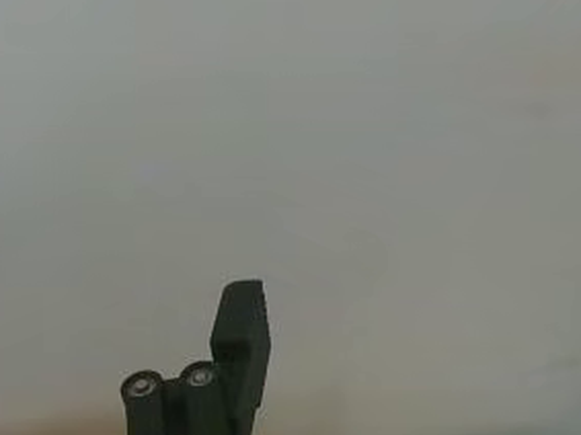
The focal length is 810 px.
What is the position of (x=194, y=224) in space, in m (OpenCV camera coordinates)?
(-0.037, 0.002, 0.331)

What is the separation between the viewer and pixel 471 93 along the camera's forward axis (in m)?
0.313

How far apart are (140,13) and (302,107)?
69mm

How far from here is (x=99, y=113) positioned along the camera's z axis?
293 millimetres

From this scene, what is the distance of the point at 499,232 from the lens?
0.363 m

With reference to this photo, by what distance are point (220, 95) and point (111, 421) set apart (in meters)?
0.179

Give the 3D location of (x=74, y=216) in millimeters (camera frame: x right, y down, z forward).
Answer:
(-80, -1, 320)

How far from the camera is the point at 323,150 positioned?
1.045 feet

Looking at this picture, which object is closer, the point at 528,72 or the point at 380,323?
the point at 528,72

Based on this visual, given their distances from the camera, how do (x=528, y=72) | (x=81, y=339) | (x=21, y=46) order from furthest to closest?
(x=81, y=339) → (x=528, y=72) → (x=21, y=46)

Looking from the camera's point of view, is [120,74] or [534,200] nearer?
[120,74]

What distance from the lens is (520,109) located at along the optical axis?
32.2 centimetres

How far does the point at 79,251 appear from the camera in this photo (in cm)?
33.1

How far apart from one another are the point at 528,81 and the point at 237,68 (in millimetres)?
117

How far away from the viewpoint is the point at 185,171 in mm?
315

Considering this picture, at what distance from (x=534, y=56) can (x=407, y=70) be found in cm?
5.3

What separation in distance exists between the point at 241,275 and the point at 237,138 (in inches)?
2.74

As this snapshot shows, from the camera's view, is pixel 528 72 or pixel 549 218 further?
pixel 549 218

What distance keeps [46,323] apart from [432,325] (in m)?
0.173

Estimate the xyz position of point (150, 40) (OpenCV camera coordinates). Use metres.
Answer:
(-0.047, -0.061, 0.278)

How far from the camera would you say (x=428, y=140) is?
0.324 metres

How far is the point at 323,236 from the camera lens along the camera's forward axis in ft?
1.139

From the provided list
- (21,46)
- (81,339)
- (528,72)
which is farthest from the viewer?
(81,339)
